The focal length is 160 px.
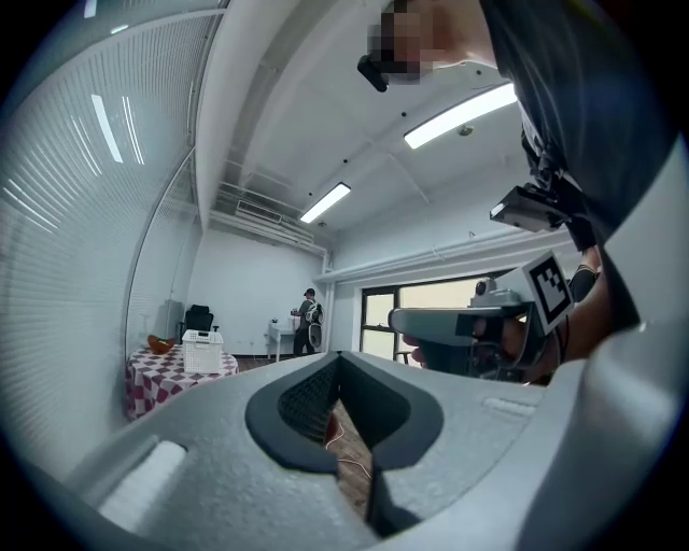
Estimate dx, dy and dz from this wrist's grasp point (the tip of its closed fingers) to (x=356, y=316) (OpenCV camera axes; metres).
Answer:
(0.336, 0.946, 3.544)

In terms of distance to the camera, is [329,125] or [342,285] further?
[342,285]

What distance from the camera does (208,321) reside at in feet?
7.94

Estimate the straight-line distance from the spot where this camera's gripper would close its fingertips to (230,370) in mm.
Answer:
1247

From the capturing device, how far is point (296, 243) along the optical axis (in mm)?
3739

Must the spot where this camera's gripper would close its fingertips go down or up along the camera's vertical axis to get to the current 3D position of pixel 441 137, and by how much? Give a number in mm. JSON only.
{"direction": "up", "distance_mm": 1866}

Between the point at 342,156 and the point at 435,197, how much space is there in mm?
1699

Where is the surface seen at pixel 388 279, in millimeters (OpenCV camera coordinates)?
(969, 117, 3328)

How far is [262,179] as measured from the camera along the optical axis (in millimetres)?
2597

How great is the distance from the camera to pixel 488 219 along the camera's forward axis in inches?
70.04

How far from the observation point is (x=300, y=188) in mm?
2872

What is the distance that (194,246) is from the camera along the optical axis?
216.5 cm

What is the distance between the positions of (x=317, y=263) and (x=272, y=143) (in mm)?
2979

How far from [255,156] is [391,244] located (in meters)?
2.82

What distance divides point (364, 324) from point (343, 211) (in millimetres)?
2611

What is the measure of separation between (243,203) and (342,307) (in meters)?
3.10

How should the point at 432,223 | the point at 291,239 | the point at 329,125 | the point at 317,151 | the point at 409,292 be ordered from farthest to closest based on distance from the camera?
the point at 291,239
the point at 409,292
the point at 432,223
the point at 317,151
the point at 329,125

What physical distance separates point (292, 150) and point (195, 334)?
261.8cm

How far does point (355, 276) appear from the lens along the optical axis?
11.593ft

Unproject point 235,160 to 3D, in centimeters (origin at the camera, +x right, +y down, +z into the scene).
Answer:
(-184.9, -196.3, 217.9)

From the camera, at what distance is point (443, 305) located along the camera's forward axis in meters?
2.56

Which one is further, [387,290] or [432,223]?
[387,290]

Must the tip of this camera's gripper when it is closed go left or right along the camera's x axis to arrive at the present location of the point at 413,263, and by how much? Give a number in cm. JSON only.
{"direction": "right", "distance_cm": 116.2}

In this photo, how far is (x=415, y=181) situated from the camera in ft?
7.81

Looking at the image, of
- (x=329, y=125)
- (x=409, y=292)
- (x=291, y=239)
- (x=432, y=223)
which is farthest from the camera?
(x=291, y=239)

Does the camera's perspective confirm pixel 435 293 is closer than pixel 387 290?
Yes

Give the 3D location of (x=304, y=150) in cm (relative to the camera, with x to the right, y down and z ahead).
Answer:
(-56.7, -186.2, 206.3)
